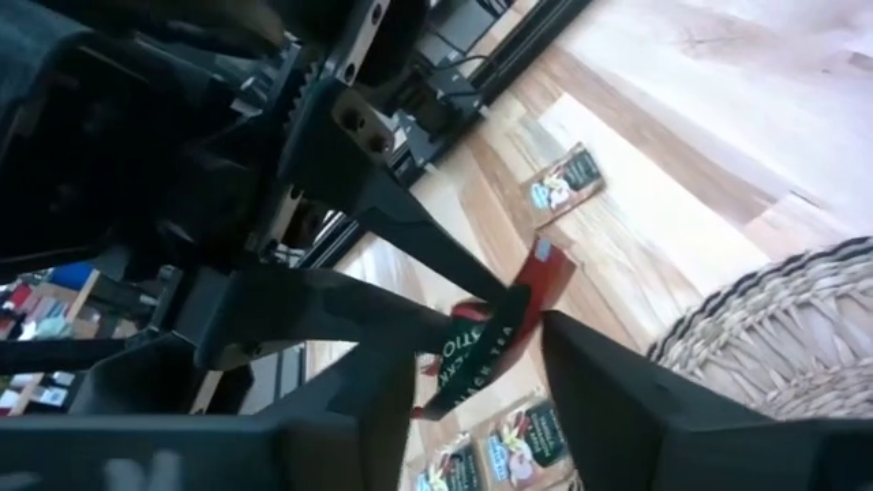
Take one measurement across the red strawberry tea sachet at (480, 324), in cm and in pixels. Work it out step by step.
True span ≈ 2.3 cm
Edges: (462, 302), (513, 363)
Span in pixels = √((513 − 462)² + (363 − 302)²) = 80 px
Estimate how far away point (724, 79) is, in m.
0.356
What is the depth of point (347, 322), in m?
0.124
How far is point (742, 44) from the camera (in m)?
0.359
